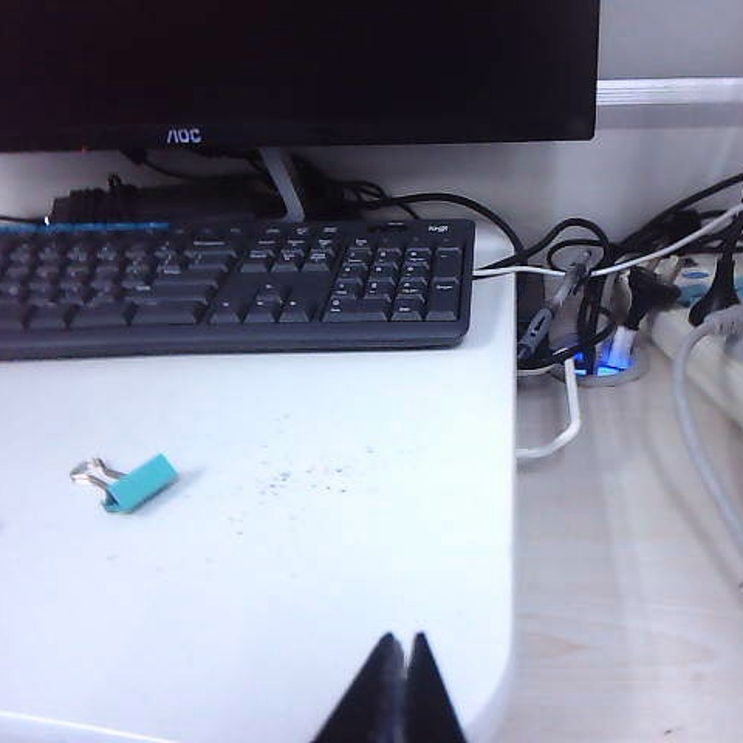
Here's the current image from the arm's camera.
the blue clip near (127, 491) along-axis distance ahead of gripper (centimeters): 15
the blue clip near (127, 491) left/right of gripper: left
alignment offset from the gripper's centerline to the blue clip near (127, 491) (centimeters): left: 13, then down: 11
